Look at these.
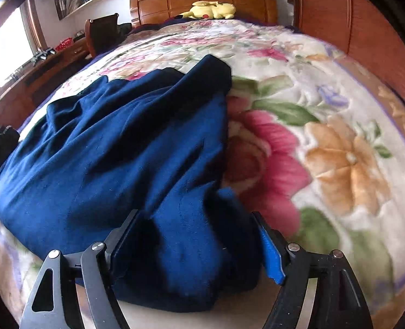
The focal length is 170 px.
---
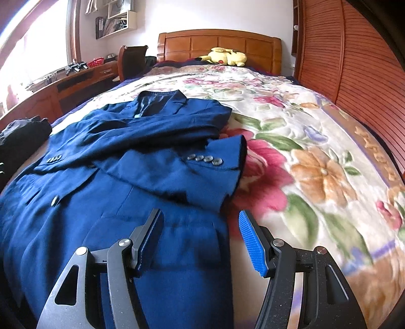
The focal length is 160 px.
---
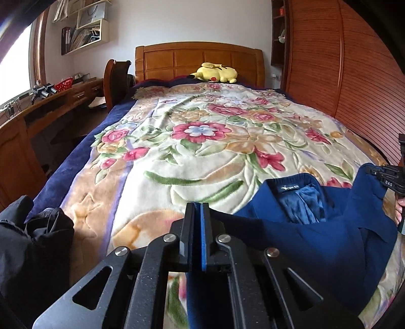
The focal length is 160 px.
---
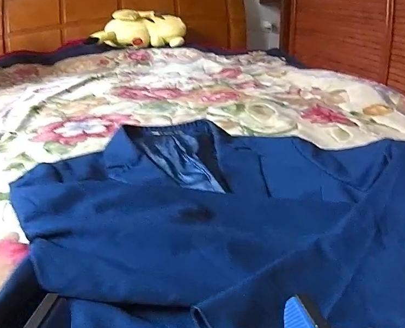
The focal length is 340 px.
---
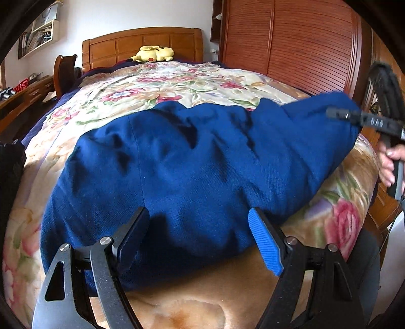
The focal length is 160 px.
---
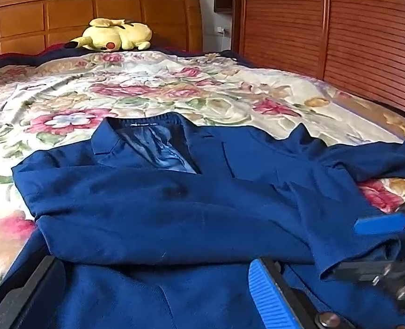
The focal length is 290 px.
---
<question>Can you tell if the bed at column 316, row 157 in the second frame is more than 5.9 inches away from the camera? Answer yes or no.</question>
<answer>yes</answer>
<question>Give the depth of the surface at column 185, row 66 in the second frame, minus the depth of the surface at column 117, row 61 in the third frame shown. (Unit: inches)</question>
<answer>21.7</answer>
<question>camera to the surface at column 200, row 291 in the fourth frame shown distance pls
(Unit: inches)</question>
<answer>8.6</answer>
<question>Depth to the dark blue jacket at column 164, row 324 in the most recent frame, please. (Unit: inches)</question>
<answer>7.1</answer>
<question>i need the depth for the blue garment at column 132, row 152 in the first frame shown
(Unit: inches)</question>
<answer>5.5</answer>
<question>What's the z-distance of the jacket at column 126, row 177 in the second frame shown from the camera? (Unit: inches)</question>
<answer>7.5</answer>
